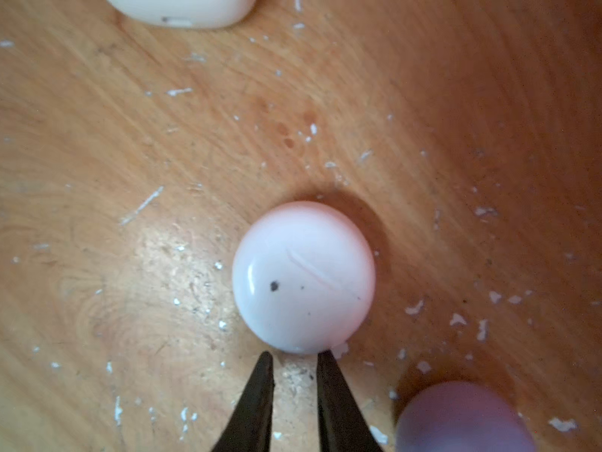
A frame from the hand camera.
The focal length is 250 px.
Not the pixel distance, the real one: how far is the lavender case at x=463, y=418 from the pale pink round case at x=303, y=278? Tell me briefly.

Approximately 72 millimeters.

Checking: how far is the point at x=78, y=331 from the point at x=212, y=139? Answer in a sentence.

I get 94 millimeters.

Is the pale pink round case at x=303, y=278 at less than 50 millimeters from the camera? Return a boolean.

False

